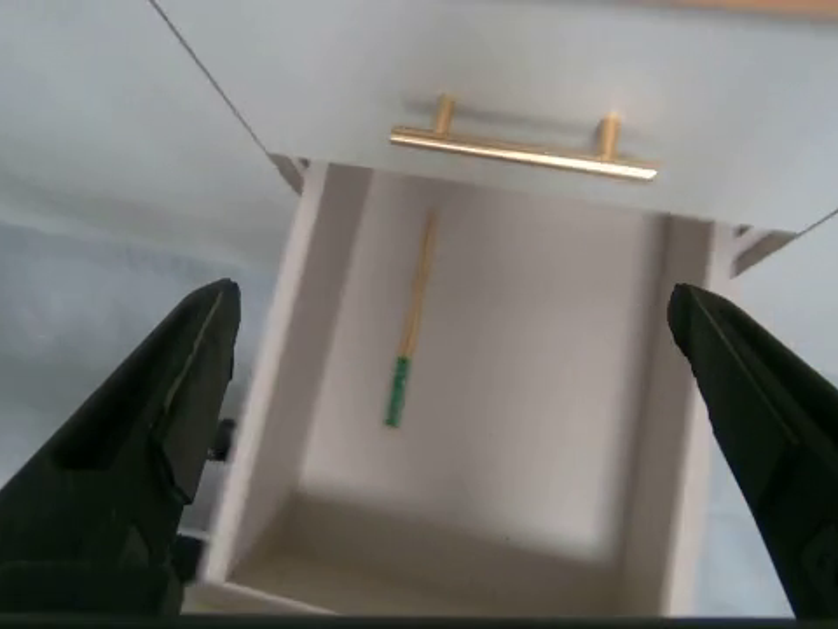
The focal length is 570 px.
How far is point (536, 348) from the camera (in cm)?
59.1
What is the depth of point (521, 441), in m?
0.578
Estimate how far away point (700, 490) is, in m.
0.424
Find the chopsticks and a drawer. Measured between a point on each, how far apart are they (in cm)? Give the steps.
Chopsticks: pixel (411, 324), depth ≈ 59.9 cm
Drawer: pixel (540, 385), depth ≈ 58.5 cm
Difference in the image plane ≈ 14.6 cm
Depth difference = 59.9 − 58.5 = 1.4 cm
Straight-line distance = √(difference in the image plane² + depth difference²) = √(14.6² + 1.4²) = 14.7 cm
